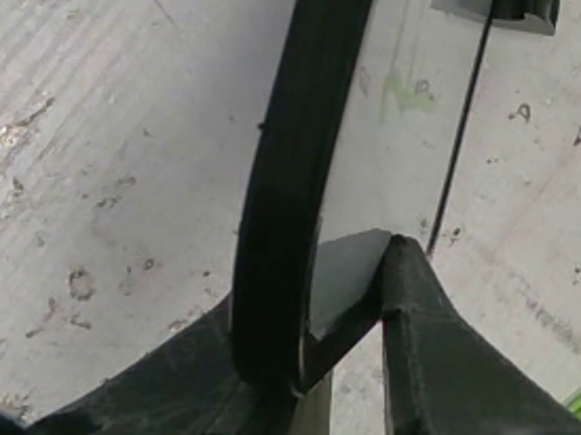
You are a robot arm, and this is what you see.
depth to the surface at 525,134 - 0.29 m.
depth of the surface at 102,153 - 0.27 m.
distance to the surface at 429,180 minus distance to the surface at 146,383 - 0.20 m.
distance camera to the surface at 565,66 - 0.29 m.
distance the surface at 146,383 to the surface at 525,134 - 0.23 m.
